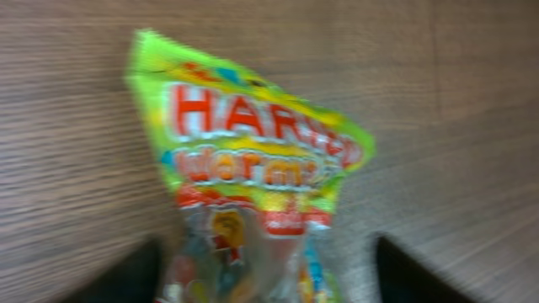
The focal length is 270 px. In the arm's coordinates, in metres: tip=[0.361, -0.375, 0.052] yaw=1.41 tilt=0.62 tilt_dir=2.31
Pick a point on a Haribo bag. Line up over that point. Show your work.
Haribo bag: pixel (258, 151)
Spot straight below the gripper: (228, 218)
Offset right in the image ≈ 0.017 m
Offset up in the image ≈ 0.035 m
Image right, in the arm's axes = (cos(yaw), sin(yaw)) = (cos(1.41), sin(1.41)) = (0.160, 0.987)
Image up, in the arm's axes = (-sin(yaw), cos(yaw)) = (-0.987, 0.160)
Move = offset right * image right + offset up * image up = 0.017 * (0.160, 0.987) + 0.035 * (-0.987, 0.160) = (-0.032, 0.022) m
New position = tip + move = (0.361, -0.375) + (-0.032, 0.022) = (0.329, -0.353) m
Distance to move = sqrt((-0.032)^2 + 0.022^2) = 0.039 m
Lined up already (within 0.02 m)? 0.039 >= 0.02, so no
